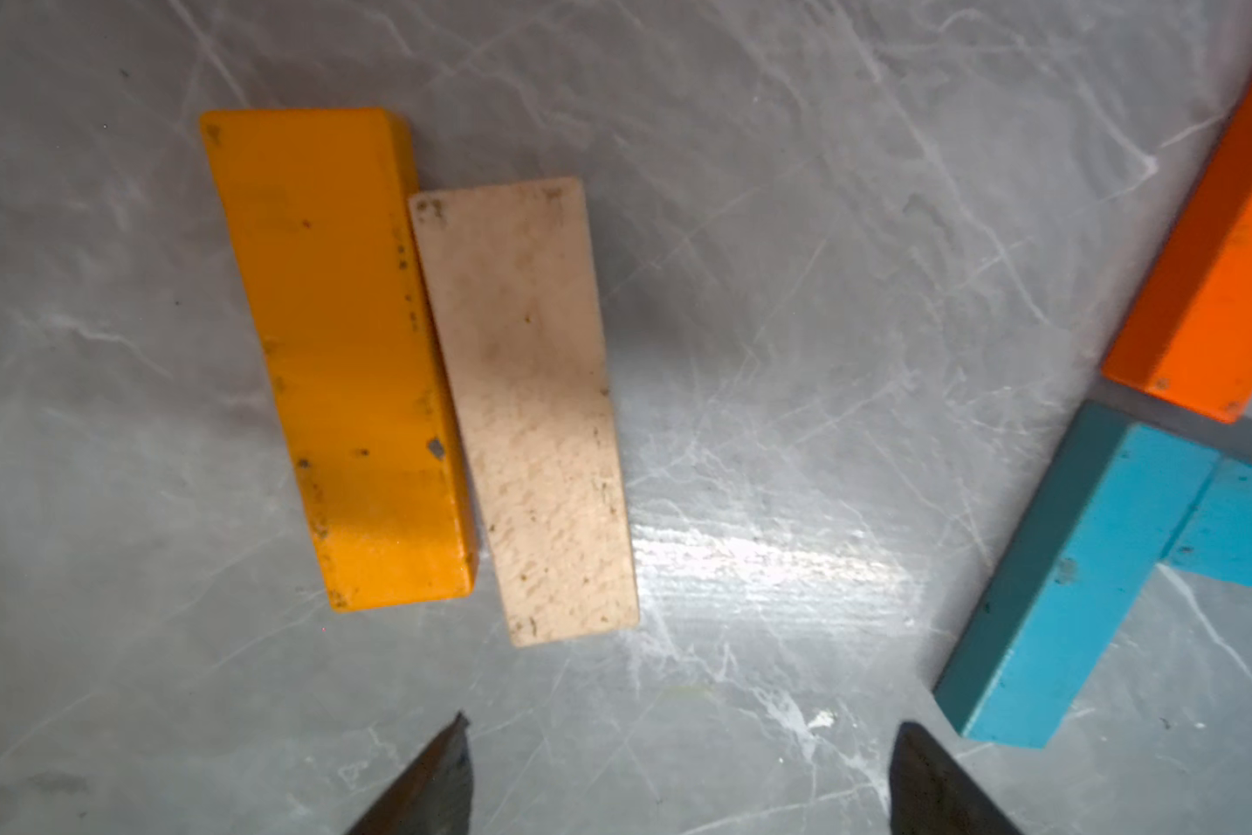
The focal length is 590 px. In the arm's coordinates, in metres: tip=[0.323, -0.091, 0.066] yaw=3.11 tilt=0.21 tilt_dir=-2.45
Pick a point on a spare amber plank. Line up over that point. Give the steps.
Spare amber plank: pixel (339, 355)
Going straight down, the gripper lands at: (652, 571)
Gap right in the picture ≈ -0.056 m
Gap up in the picture ≈ 0.055 m
Picture right, in the arm's axes = (cos(yaw), sin(yaw)) = (cos(3.11), sin(3.11)) = (-1.000, 0.032)
Picture up, in the arm's axes = (-sin(yaw), cos(yaw)) = (-0.032, -1.000)
Move = gap right · picture right + gap up · picture up = -0.056 · (-1.000, 0.032) + 0.055 · (-0.032, -1.000) = (0.054, -0.057) m
Goal = tip + move = (0.323, -0.091) + (0.054, -0.057) = (0.377, -0.148) m
Length of the move = √(0.054² + (-0.057)²) = 0.079 m
Lined up to begin with (within 0.02 m)? 0.079 ≥ 0.02, so no
